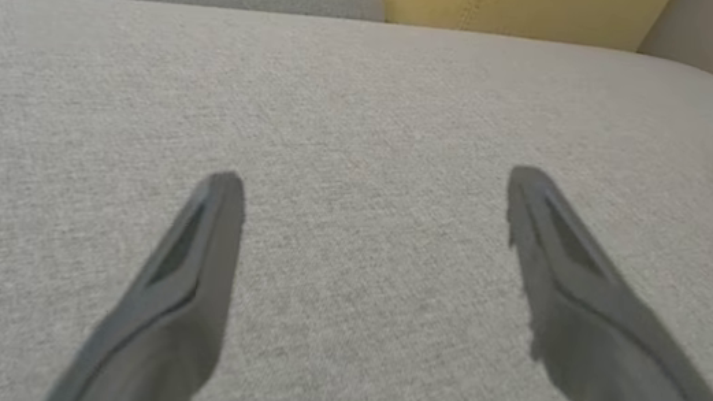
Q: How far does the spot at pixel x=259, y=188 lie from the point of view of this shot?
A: About 22.1 centimetres
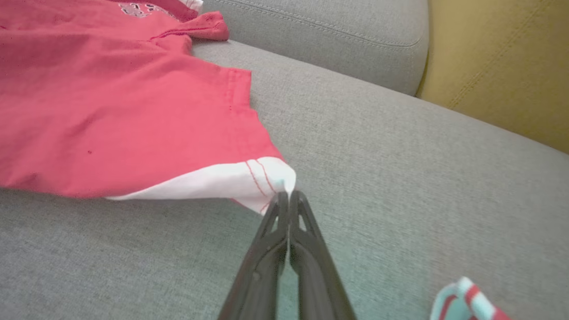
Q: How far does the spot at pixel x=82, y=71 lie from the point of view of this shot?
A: About 17.0 centimetres
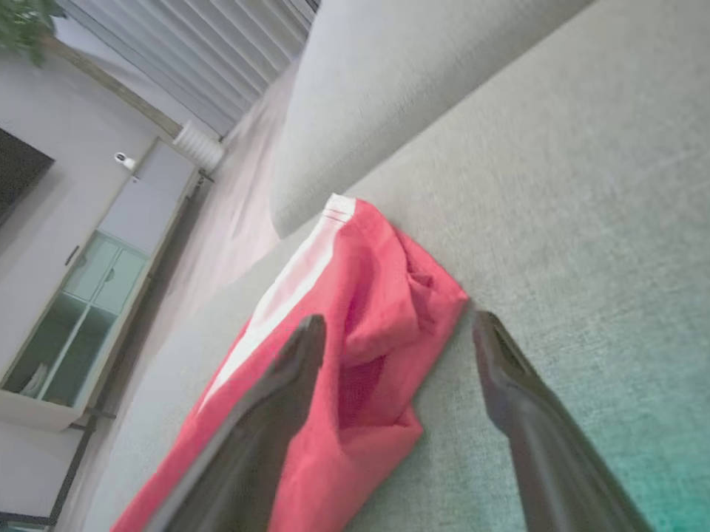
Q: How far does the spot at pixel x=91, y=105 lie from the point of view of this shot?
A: About 300.4 centimetres
